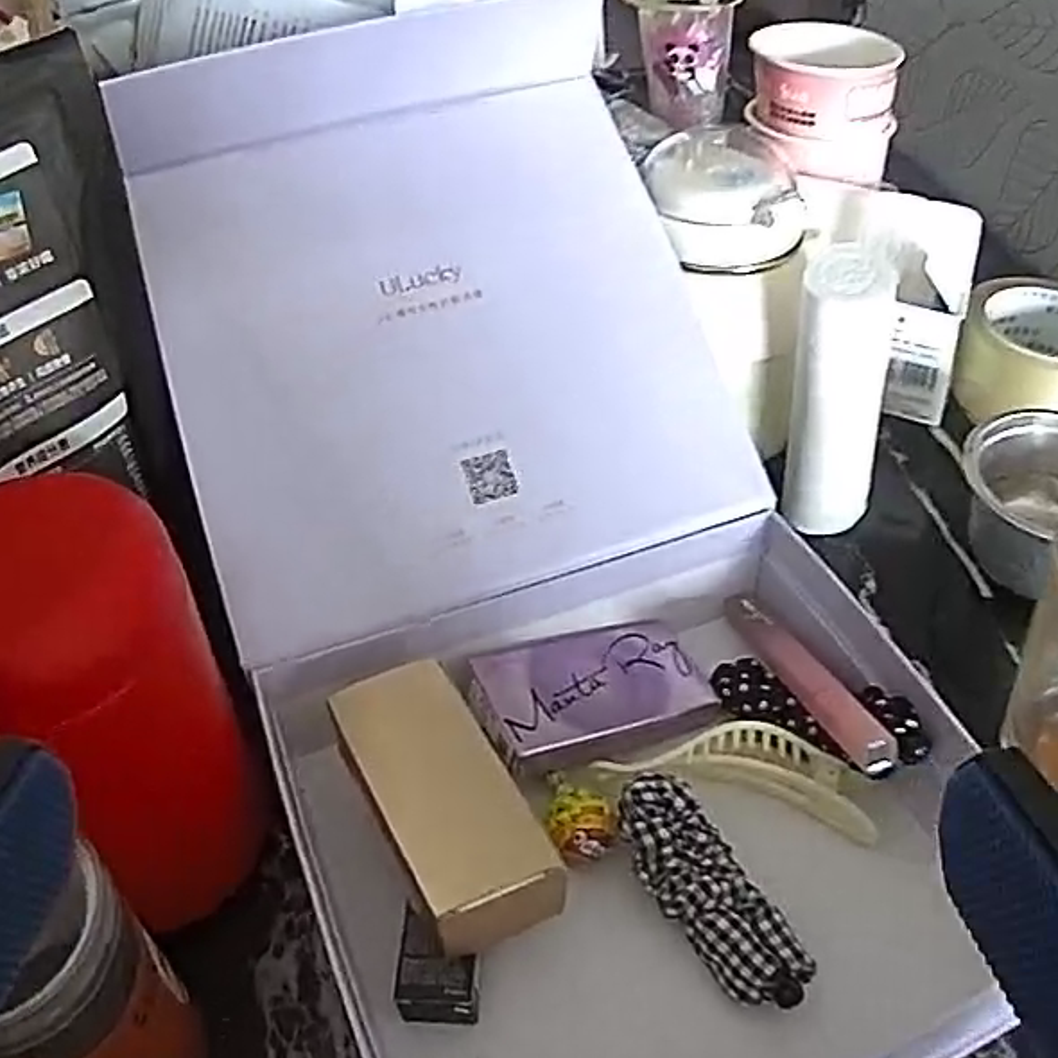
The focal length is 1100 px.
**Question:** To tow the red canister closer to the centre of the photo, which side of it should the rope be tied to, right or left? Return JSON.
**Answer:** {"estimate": "right"}

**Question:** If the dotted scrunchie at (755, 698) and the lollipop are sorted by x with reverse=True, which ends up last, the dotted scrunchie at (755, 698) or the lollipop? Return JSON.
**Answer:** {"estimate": "the lollipop"}

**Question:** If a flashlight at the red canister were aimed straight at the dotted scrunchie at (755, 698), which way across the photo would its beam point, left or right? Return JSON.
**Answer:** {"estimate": "right"}

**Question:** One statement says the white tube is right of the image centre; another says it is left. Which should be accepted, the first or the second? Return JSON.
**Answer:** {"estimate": "the first"}

